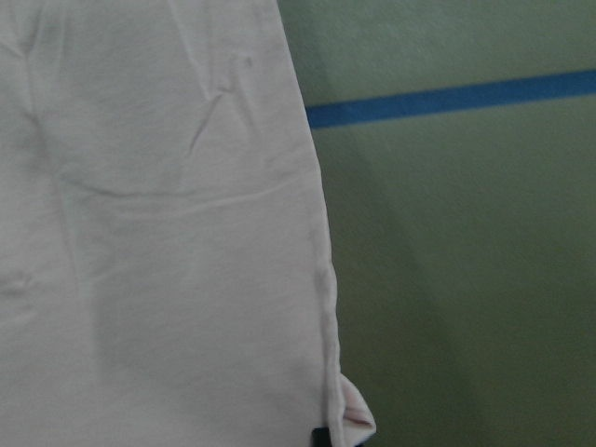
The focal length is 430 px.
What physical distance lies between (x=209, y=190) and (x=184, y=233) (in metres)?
0.021

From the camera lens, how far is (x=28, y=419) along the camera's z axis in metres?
0.181

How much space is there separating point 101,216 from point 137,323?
0.049 metres

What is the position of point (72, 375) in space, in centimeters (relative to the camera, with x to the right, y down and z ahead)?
(-9.6, 6.5, 18.2)

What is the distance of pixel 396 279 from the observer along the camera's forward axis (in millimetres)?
181

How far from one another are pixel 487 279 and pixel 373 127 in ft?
0.261

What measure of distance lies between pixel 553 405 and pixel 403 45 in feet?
0.531

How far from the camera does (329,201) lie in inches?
7.19

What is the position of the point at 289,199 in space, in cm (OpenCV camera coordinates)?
(-0.4, -1.0, 18.4)

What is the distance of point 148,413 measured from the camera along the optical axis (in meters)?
0.177

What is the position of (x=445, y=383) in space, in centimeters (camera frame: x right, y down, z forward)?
(6.0, 6.6, 17.7)

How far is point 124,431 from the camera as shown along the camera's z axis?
0.580 ft

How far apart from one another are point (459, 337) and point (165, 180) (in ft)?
0.460

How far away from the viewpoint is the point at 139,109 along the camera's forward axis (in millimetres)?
188

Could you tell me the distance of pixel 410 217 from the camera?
0.597 ft

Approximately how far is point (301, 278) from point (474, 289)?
2.84 inches

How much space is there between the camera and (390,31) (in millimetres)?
186

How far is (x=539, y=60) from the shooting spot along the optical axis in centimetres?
18.1
